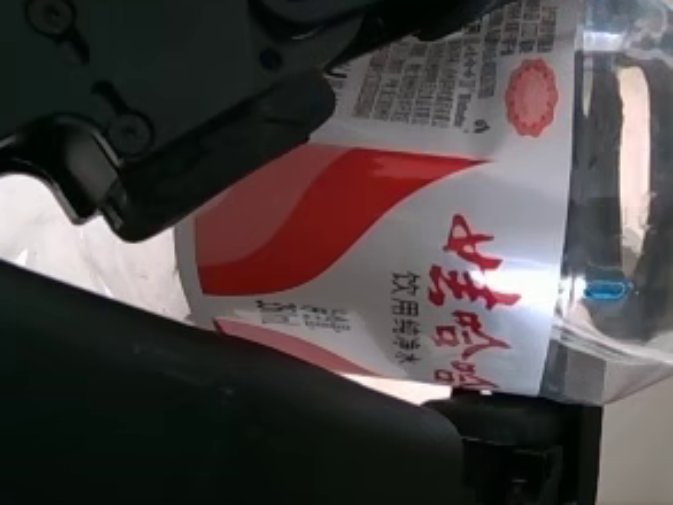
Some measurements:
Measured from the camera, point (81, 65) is 7.6 cm away.
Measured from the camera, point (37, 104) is 7.4 cm away.
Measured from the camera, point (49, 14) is 7.5 cm away.
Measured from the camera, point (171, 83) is 7.9 cm away.
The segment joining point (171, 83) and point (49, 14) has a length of 1.1 cm.
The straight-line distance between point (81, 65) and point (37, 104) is 0.5 cm.
